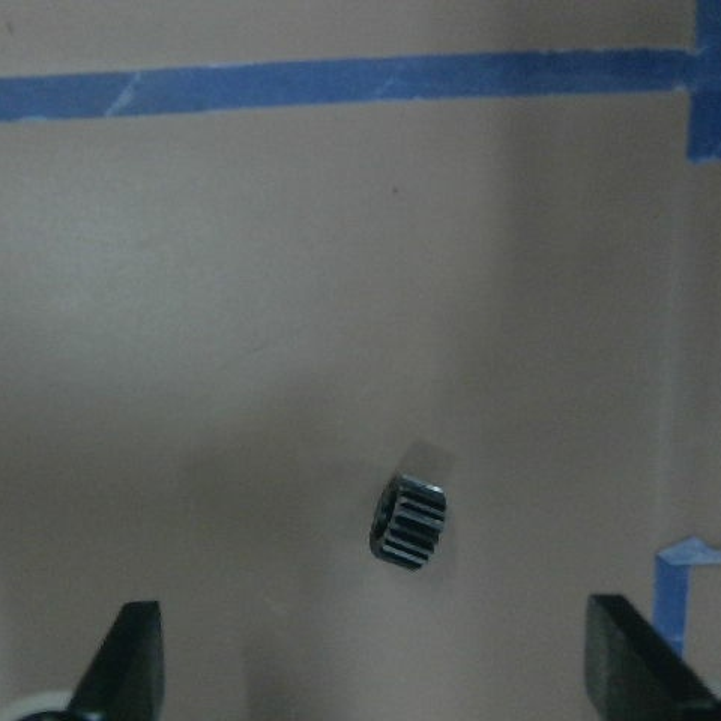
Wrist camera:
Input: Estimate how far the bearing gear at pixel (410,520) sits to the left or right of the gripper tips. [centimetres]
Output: right: 1.2 cm
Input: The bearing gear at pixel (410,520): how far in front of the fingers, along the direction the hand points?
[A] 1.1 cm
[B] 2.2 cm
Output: B
